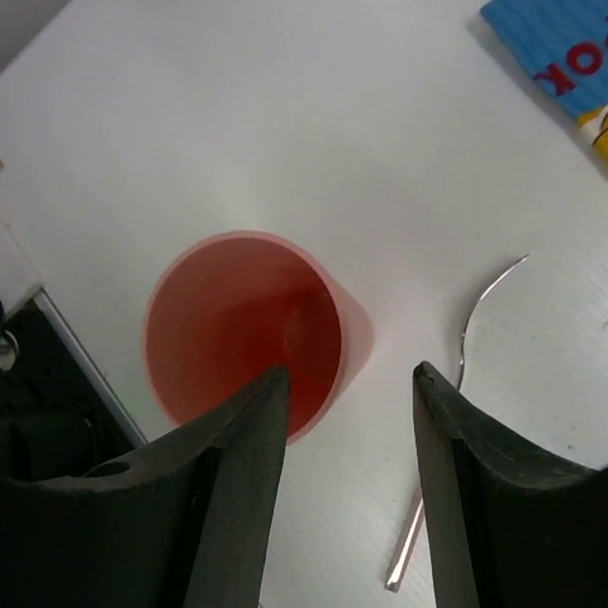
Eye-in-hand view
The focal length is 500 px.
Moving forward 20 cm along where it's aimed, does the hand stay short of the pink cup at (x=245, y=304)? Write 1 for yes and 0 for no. 0
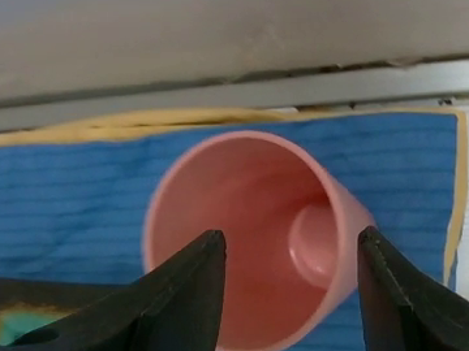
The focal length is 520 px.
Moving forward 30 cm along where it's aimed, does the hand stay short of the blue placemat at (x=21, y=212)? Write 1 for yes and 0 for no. 0
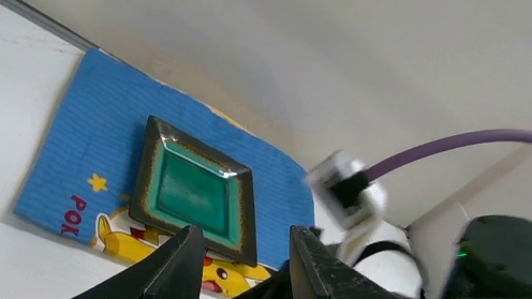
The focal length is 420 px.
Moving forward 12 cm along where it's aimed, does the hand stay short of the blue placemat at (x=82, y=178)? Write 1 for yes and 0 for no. 1
